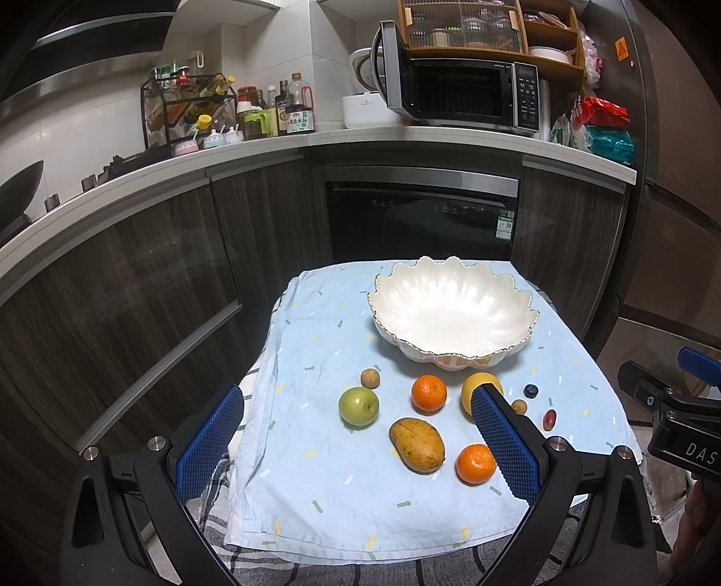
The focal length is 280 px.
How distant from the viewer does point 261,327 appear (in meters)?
0.787

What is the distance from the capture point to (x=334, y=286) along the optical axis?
0.596m

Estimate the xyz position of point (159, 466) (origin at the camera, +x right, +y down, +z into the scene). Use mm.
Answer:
(-54, 44, 52)

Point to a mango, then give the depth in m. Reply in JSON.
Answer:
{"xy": [417, 444], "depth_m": 0.260}

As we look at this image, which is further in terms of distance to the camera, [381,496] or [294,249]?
[294,249]

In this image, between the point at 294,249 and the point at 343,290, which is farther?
the point at 294,249

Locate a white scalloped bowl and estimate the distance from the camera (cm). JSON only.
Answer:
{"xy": [453, 311], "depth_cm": 49.3}

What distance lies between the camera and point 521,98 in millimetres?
550

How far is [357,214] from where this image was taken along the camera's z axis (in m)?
0.846

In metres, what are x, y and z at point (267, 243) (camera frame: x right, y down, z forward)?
(-0.250, -0.178, 0.736)

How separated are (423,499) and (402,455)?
0.187 feet

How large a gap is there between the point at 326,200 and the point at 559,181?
0.709m

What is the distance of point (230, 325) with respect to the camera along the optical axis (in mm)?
675

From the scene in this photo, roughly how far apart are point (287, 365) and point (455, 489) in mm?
294

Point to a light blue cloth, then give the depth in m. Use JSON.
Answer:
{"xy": [325, 478], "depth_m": 0.261}

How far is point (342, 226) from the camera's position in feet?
2.937

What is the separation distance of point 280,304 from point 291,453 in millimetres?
321

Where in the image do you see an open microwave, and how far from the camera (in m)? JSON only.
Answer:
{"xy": [460, 95], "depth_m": 0.665}

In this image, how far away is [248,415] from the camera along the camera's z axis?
333 millimetres

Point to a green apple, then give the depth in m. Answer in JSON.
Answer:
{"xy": [358, 407], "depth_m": 0.301}

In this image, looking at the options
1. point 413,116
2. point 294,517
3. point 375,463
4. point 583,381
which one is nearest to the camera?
point 294,517

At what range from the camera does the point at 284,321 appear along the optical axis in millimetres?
491

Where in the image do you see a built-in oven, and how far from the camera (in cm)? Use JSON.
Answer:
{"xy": [419, 221], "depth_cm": 76.4}
